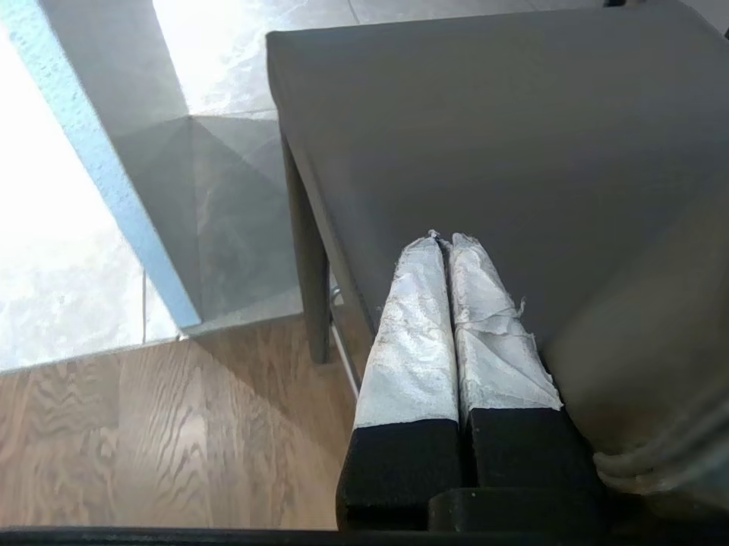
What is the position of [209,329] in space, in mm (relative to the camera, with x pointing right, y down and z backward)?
(-276, 101, -902)

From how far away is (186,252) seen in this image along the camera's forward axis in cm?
88.5

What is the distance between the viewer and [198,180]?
1.11 meters

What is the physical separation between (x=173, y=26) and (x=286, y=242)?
874 mm

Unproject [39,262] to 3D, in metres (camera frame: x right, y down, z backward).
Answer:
(-0.620, -0.021, -0.979)

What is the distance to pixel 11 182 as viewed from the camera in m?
1.10

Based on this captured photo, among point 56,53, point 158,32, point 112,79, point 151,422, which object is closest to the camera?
point 56,53

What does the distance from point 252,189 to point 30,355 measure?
511 millimetres

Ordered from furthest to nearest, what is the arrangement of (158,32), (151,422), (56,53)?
(158,32) > (151,422) > (56,53)

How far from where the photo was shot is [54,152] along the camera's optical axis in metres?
1.15

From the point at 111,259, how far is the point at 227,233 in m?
0.22

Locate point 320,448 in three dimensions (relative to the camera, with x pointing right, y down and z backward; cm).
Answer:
(-7.0, 27.8, -78.3)

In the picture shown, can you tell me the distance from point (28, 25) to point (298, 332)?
58.2 cm

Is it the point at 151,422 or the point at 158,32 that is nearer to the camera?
the point at 151,422

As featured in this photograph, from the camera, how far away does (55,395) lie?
0.83 metres

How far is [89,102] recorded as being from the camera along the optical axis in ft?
1.75

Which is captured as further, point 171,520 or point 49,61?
point 171,520

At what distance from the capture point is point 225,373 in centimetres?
85.3

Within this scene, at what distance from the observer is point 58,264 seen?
97.7 cm

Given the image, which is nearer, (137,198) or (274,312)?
(137,198)

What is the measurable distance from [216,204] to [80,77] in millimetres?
554

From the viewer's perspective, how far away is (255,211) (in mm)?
1062

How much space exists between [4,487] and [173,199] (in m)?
0.50
